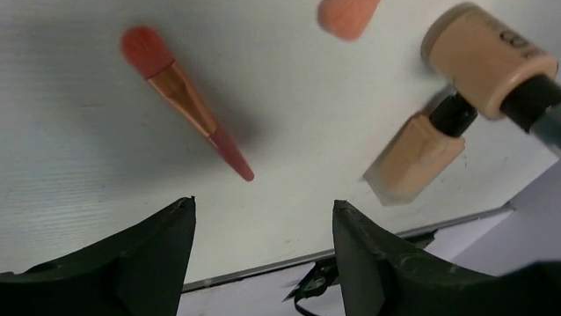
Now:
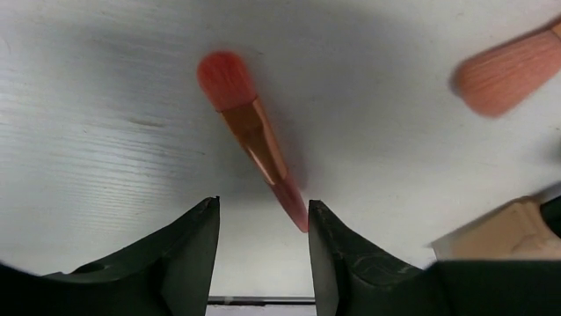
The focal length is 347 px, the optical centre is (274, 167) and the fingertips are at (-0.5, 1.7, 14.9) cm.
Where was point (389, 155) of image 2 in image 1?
[296, 95]
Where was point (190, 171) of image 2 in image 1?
[137, 145]
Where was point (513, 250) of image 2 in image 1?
[418, 158]
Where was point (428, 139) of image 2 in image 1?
[321, 73]
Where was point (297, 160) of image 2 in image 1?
[226, 114]
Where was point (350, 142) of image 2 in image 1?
[261, 89]
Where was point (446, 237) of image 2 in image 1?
[372, 166]
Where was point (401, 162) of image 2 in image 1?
[309, 100]
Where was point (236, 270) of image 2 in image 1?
[205, 246]
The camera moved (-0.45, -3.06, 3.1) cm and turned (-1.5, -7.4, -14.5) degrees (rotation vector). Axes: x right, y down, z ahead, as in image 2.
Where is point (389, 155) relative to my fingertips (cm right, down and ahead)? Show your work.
In image 1: (296, 95)
Lens distortion: small
Without the rotation = (296, 95) rotated by (1.5, 7.4, 14.5) degrees = (361, 98)
Disparity in y = 98 − 155 = -57 px
Pixels from centre = 98 − 167 = -69 px
Depth = (focal length × move down − pixels from centre × move ahead) / disparity = (347 × (-3.06) − (-69) × 3.1) / (-57) = (-1061.82 − (-213.9)) / (-57) = -847.92 / (-57) = 14.9 cm
Right of the camera = (x − centre x) × depth / focal length = (389 − 274) × 14.9 / 347 = 4.9 cm
Down from the camera = (y − centre y) × depth / focal length = (155 − 167) × 14.9 / 347 = -0.5 cm
From the fingertips = (right, down, depth) − fingertips = (4.9, -0.5, 14.9) − (-0.5, 1.7, 14.9) = (5.4, -2.2, 0.0) cm
Between the fingers? no
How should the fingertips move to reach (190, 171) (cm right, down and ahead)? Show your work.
In image 1: (137, 145)
Lens distortion: small
Without the rotation = (137, 145) rotated by (1.5, 7.4, 14.5) degrees = (196, 110)
Disparity in y = 110 − 171 = -61 px
Pixels from centre = 110 − 167 = -57 px
Depth = (focal length × move down − pixels from centre × move ahead) / disparity = (347 × (-3.06) − (-57) × 3.1) / (-61) = (-1061.82 − (-176.7)) / (-61) = -885.12 / (-61) = 14.5 cm
Right of the camera = (x − centre x) × depth / focal length = (190 − 274) × 14.5 / 347 = -3.5 cm
Down from the camera = (y − centre y) × depth / focal length = (171 − 167) × 14.5 / 347 = 0.2 cm
From the fingertips = (right, down, depth) − fingertips = (-3.5, 0.2, 14.5) − (-0.5, 1.7, 14.9) = (-3.0, -1.5, -0.4) cm
Between the fingers? maybe
